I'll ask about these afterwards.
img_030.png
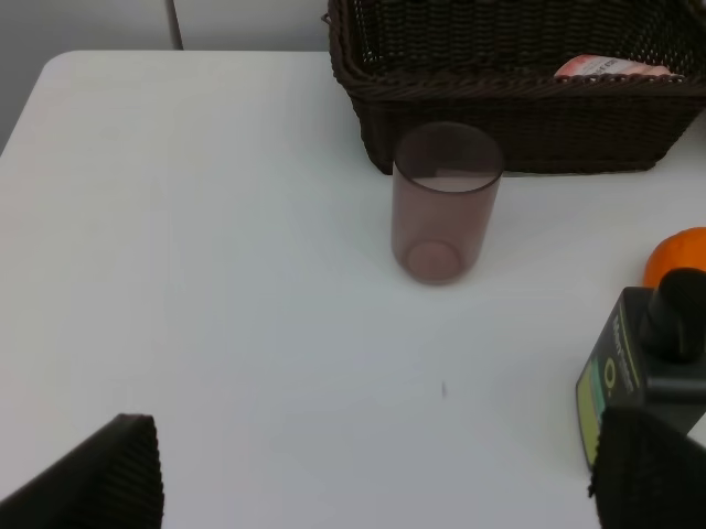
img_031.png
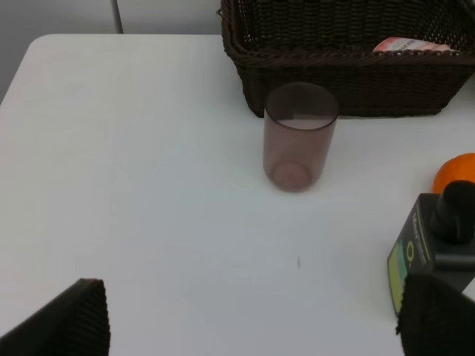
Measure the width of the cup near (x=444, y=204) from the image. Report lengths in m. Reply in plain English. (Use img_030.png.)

About 0.062 metres.

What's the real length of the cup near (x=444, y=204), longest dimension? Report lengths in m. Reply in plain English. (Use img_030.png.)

I make the cup near (x=444, y=204) about 0.111 metres.

